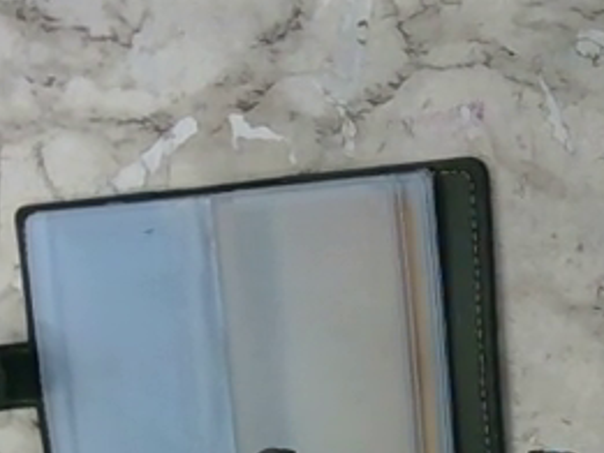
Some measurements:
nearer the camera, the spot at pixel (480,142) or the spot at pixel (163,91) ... The spot at pixel (480,142).
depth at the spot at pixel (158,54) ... 30.0 centimetres.
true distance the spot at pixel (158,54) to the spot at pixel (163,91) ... 1.0 centimetres.
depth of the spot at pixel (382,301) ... 24.5 centimetres.
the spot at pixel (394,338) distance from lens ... 24.5 centimetres.
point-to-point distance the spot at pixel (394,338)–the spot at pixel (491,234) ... 3.5 centimetres.
